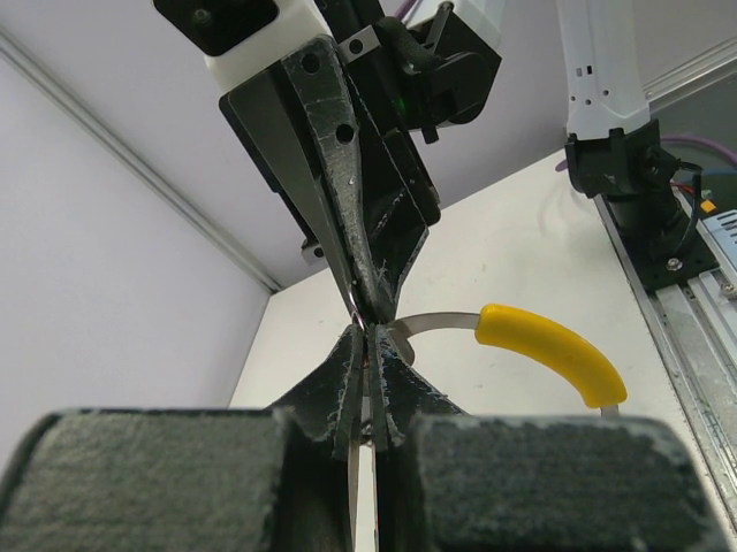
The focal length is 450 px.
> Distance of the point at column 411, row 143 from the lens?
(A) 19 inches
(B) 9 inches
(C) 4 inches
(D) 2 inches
(B)
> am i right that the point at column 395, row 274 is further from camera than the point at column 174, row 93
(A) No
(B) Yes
(A)
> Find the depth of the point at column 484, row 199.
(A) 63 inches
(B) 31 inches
(B)
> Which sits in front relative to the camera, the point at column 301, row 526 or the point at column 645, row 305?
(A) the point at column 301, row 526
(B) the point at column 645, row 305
(A)
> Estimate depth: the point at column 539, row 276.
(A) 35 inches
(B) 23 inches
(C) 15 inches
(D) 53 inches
(B)
